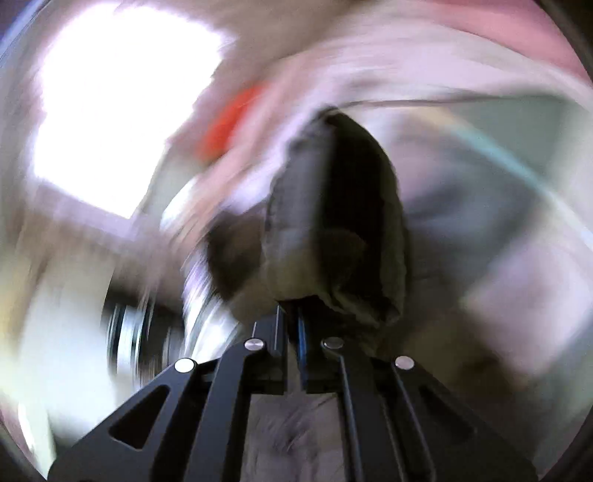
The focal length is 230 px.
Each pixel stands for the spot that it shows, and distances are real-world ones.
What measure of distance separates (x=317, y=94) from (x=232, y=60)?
75.7 centimetres

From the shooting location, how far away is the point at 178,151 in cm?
125.3

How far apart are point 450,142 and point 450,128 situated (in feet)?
0.090

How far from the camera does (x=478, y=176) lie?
0.209m

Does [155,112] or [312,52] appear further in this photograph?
[155,112]

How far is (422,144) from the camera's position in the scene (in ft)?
0.954

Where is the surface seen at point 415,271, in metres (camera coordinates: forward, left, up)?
(0.243, -0.146, -0.032)

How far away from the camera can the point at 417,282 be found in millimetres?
235

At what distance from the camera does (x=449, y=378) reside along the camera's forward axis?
0.531 feet

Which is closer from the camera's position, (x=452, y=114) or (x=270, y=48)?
(x=452, y=114)

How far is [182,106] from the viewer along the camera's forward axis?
106.0cm

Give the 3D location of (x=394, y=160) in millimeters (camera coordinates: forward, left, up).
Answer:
(331, -165, 137)

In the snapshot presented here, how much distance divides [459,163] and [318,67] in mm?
782

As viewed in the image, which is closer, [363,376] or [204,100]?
[363,376]

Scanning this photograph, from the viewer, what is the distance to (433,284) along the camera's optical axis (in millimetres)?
219

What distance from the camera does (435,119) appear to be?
0.275m

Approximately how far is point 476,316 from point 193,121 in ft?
4.945

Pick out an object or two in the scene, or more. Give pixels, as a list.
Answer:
- sleeve cuff (333, 230)
